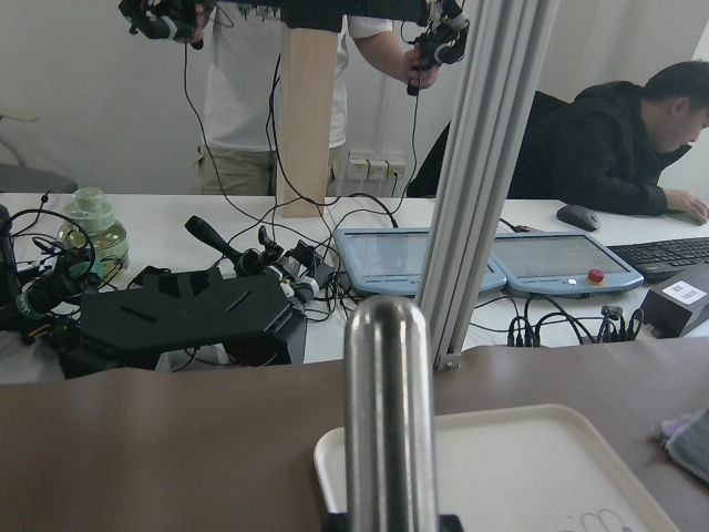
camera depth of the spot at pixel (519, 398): 60 cm.
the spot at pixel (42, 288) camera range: 67 cm.
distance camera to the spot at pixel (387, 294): 90 cm.
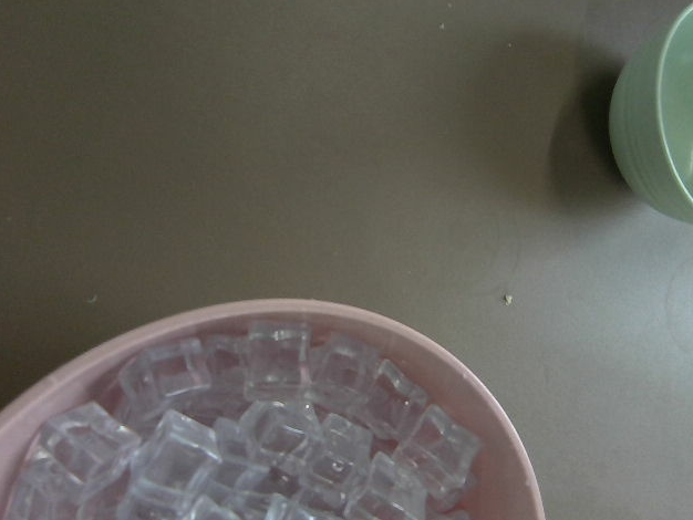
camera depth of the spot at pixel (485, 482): 19 cm.
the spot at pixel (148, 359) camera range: 15 cm.
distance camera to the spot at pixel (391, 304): 27 cm.
